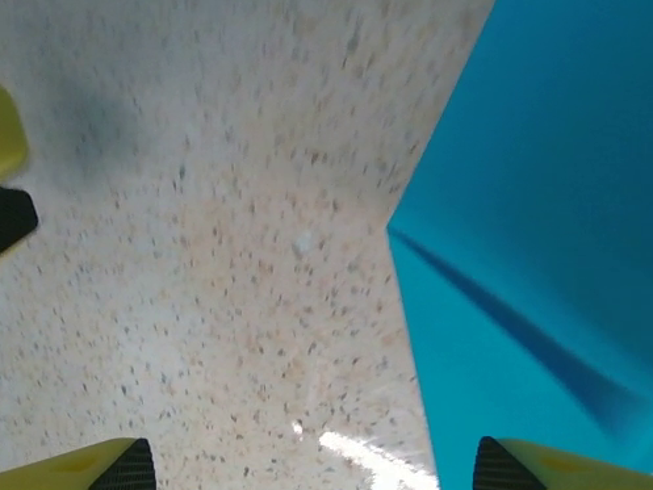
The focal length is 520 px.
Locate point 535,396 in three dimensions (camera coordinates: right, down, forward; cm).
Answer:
(6.2, 4.5, 15.2)

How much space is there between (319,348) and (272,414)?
3.5 centimetres

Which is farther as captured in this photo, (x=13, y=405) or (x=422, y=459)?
(x=13, y=405)

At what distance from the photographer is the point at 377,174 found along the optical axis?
6.86 inches

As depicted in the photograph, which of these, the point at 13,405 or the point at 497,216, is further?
the point at 13,405

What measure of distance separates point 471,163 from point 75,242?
18.8 centimetres

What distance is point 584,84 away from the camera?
14.6 cm

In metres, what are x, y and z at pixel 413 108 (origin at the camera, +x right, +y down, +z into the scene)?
(0.028, -0.044, 0.168)

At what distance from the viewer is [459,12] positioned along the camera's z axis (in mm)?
161

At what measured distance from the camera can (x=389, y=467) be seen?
0.174 metres

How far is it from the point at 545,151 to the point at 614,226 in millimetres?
28

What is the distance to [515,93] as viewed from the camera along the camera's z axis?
15.4cm

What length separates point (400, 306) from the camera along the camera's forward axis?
0.171m

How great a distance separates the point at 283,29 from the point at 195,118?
50 mm

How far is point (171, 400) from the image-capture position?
0.219 meters

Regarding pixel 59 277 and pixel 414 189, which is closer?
pixel 414 189

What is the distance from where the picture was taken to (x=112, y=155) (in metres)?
0.231
